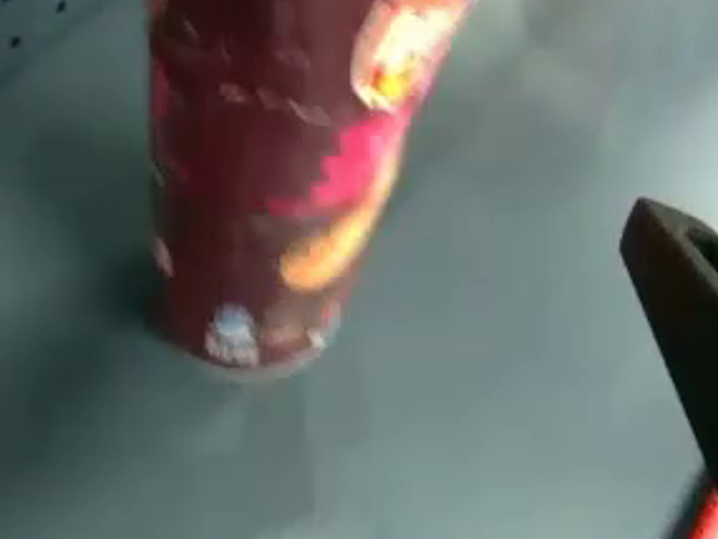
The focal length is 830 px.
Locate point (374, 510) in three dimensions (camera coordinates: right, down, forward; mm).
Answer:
(4, 75, 260)

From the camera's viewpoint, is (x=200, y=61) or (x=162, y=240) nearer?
(x=200, y=61)

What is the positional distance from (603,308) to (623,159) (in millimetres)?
70

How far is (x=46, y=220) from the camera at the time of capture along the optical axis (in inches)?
11.25

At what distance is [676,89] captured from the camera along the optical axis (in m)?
0.371

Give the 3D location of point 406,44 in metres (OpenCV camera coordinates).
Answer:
(0.008, -0.040, 0.148)

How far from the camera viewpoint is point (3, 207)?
28.5 cm

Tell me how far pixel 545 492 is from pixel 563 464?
0.012 metres

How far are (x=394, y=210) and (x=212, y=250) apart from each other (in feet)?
0.390

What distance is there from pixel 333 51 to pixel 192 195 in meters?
0.063

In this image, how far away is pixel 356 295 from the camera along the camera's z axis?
295 mm

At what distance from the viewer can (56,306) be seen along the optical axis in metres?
0.271

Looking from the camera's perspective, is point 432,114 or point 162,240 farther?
point 432,114

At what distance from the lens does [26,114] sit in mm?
306

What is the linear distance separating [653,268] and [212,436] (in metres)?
0.170

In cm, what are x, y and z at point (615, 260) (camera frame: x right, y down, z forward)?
(9.3, -0.3, 32.1)

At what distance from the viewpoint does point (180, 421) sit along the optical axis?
262 mm

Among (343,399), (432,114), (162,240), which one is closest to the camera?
(162,240)

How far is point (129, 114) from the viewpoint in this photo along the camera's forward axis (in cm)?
31.3

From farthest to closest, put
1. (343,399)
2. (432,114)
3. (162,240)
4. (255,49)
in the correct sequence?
(432,114)
(343,399)
(162,240)
(255,49)

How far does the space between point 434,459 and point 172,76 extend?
0.525 ft

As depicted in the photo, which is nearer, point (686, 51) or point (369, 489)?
point (369, 489)

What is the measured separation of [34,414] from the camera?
0.253 metres
